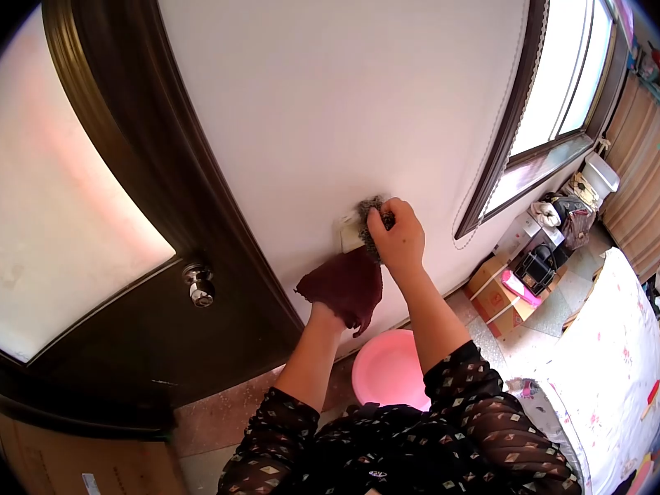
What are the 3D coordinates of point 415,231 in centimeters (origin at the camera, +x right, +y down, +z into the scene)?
(11.3, -2.2, 32.2)

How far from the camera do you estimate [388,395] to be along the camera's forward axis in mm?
835

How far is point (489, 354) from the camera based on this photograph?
3.605 ft

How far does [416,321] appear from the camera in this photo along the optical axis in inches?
11.96

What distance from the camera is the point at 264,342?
1.037 metres

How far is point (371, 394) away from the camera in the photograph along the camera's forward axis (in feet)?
2.659

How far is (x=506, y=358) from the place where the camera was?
1.073 meters

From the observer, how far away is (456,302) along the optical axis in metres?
1.316

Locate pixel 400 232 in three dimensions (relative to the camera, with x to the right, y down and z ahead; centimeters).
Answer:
(9.3, -2.0, 32.6)

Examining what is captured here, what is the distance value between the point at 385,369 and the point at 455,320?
66.6 centimetres

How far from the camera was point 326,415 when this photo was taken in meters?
1.058

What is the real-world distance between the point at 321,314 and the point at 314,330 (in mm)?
24

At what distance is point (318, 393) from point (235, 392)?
3.596 feet

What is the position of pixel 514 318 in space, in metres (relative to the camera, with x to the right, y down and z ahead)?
(0.901, 0.337, 0.963)

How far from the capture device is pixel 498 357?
3.549ft

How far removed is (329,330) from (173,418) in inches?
53.84
